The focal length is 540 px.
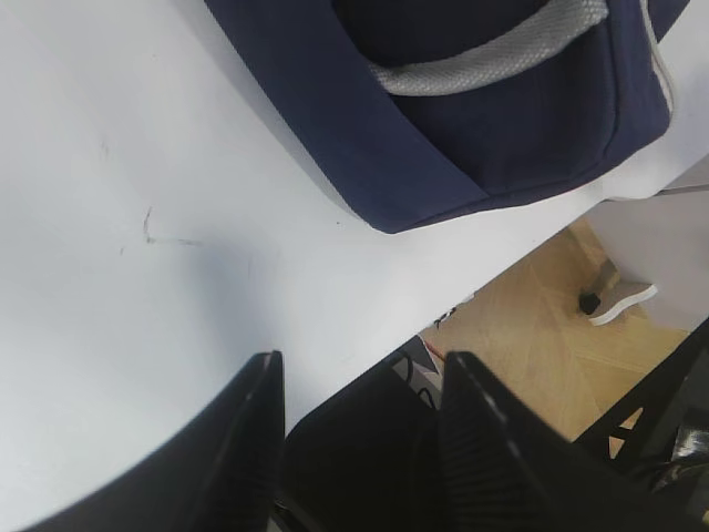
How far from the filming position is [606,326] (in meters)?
1.431

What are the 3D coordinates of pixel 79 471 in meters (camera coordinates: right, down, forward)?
(-0.151, 0.122, 0.301)

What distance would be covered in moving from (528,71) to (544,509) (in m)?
0.158

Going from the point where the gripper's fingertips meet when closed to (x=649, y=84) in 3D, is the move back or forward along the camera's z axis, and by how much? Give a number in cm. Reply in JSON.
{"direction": "forward", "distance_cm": 6.3}

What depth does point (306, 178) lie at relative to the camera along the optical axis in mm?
350

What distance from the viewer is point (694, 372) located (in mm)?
513

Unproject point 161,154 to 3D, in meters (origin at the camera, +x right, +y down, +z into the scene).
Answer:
(-0.111, -0.054, 0.315)

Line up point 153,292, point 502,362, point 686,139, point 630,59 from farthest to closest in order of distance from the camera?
point 502,362 > point 686,139 > point 153,292 > point 630,59

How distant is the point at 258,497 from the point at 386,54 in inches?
7.01

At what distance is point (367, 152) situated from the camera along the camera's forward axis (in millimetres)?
258

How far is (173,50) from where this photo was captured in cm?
31.9

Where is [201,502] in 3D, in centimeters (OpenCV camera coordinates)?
(-1.8, 3.1, 6.6)

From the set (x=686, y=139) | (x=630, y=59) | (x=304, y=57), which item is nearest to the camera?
(x=630, y=59)

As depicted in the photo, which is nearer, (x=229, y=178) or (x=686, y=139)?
(x=229, y=178)

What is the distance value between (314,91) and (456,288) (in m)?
0.200

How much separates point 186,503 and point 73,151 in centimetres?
28.1

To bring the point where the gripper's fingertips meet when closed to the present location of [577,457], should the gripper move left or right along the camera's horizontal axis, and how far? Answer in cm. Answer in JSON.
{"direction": "right", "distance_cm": 3.0}

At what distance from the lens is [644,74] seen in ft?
0.586

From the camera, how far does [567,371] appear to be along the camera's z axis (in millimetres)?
1383

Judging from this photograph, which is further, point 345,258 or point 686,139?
point 686,139

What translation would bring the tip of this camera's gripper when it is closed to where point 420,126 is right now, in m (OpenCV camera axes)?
(0.026, -0.084, 0.115)

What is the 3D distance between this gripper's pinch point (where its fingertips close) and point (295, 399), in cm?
24.0

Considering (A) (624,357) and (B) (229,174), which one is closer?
(B) (229,174)

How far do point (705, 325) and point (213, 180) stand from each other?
48.7cm

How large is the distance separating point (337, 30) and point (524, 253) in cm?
26.9

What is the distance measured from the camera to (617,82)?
173 mm

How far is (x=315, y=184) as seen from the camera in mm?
352
